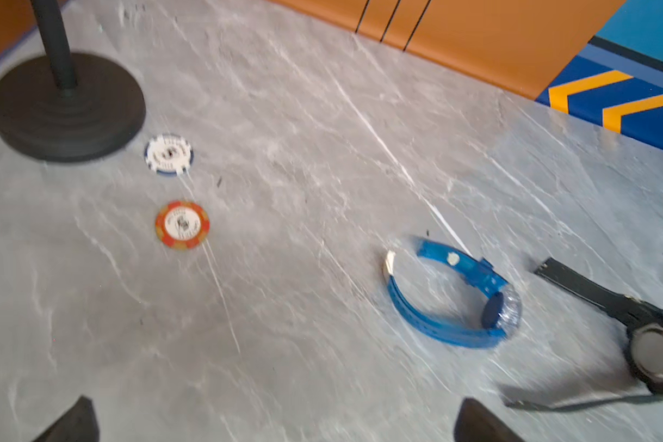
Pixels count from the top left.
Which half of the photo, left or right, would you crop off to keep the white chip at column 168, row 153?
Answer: Right.
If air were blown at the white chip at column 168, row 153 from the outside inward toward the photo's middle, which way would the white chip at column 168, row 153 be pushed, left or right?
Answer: Right.
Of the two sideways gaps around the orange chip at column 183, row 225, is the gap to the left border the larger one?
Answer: No.
